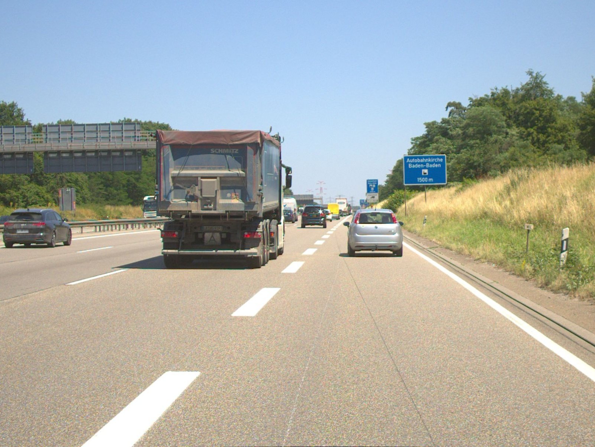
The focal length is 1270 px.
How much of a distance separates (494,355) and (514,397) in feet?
9.19

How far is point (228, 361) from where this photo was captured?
1257 centimetres

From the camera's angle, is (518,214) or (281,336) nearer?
(281,336)

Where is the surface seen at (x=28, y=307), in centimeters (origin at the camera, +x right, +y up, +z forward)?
(-401, -124, 1909)

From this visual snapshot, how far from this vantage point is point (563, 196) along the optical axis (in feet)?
125

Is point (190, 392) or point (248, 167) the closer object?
point (190, 392)

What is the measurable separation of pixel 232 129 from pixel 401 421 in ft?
67.3

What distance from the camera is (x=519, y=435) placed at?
28.1ft

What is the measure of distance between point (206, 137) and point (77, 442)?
69.7 ft

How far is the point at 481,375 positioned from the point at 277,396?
7.25 feet

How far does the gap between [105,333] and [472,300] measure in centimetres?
749

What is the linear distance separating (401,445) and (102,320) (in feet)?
30.6

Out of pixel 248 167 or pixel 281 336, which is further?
pixel 248 167

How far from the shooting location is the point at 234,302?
20008 millimetres

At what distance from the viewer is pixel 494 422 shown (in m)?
9.08

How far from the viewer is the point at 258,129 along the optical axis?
29166mm

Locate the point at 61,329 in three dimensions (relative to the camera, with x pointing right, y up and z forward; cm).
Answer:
(-289, -129, 1566)

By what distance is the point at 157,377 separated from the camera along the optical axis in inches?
449

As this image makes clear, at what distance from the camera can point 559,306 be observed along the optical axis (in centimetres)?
1959

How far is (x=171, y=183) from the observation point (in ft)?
96.0

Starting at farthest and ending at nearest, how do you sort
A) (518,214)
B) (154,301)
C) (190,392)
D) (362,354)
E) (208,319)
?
(518,214)
(154,301)
(208,319)
(362,354)
(190,392)

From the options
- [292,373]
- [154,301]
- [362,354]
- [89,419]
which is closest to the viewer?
[89,419]

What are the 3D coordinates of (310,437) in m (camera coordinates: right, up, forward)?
(0.09, -1.41, 8.49)
